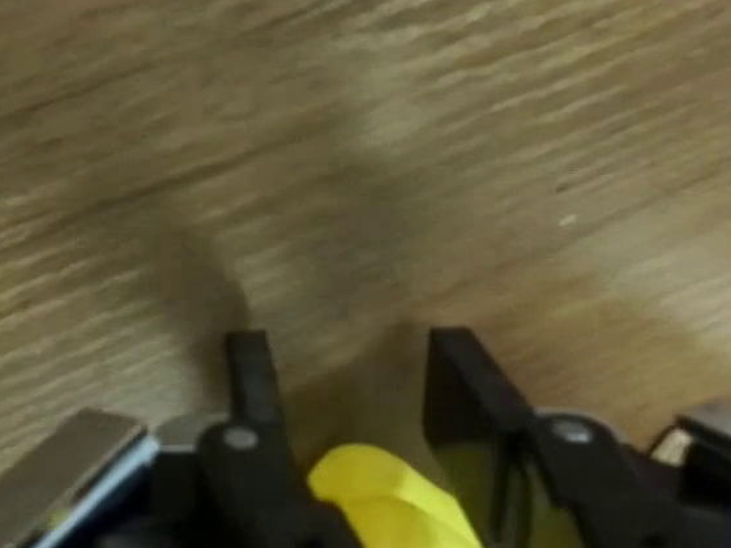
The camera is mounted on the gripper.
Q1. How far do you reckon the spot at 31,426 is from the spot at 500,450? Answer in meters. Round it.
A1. roughly 0.09 m

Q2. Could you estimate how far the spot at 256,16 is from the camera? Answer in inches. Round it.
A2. Estimated at 6 in.

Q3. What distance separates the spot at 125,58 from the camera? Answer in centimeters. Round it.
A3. The spot at 125,58 sits about 15 cm away.

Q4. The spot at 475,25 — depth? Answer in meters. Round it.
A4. The depth is 0.17 m.

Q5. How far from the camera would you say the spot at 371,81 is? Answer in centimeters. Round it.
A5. Its depth is about 17 cm.

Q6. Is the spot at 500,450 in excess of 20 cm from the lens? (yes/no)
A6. No

